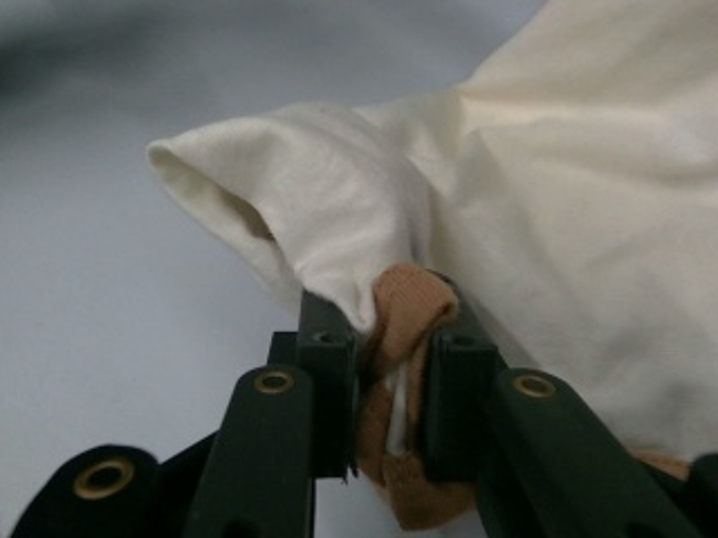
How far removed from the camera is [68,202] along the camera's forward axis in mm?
185

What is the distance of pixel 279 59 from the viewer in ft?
0.664

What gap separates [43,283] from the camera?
0.549 feet

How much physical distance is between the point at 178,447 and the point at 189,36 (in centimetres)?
18.8

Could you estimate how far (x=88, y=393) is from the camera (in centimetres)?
14.2

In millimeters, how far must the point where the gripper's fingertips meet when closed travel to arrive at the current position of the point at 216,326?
55

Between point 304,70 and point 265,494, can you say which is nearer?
point 265,494

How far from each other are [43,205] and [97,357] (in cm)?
8.1

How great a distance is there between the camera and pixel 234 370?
0.447ft

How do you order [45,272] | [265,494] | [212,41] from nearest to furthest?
[265,494], [45,272], [212,41]

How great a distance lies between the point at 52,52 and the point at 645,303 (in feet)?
0.943

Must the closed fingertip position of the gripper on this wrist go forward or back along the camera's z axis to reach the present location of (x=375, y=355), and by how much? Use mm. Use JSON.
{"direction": "back", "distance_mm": 29}

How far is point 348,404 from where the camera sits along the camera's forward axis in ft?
0.246

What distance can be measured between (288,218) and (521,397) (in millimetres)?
55

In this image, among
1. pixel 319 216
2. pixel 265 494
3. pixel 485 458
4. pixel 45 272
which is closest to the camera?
pixel 265 494

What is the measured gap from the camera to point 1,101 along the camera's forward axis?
232mm

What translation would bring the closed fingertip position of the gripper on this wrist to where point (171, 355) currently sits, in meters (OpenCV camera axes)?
(-0.058, 0.019, 0.030)

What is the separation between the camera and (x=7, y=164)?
0.205 m

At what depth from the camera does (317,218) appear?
3.83 inches

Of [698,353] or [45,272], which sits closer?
[698,353]

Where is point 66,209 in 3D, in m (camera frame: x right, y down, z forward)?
(-0.115, -0.023, 0.184)

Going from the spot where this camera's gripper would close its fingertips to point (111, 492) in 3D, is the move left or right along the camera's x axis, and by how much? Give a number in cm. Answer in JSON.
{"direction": "left", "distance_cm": 2.9}

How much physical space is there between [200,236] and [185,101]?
0.074 meters

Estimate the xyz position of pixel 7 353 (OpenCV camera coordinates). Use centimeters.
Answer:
(-11.8, 2.8, 15.6)

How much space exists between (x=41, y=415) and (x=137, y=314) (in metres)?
0.041

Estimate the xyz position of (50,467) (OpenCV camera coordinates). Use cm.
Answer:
(-8.8, 5.7, 13.3)

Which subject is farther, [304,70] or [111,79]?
[111,79]
